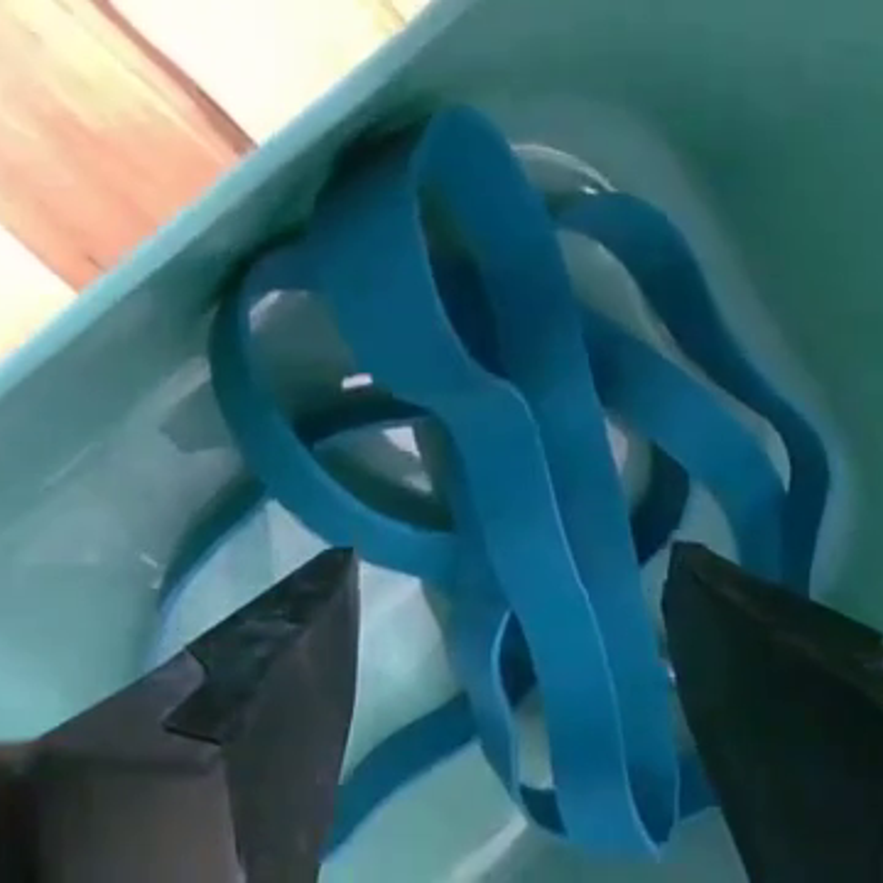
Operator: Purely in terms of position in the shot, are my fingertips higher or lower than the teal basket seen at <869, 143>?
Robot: lower
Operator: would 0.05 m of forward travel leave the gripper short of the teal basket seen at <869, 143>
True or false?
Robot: false
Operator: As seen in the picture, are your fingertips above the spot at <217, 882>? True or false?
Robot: true
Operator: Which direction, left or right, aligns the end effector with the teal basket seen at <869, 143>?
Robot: right
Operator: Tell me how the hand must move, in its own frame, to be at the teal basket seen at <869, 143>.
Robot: 0.053 m to the right; 0.056 m up; 0.032 m forward
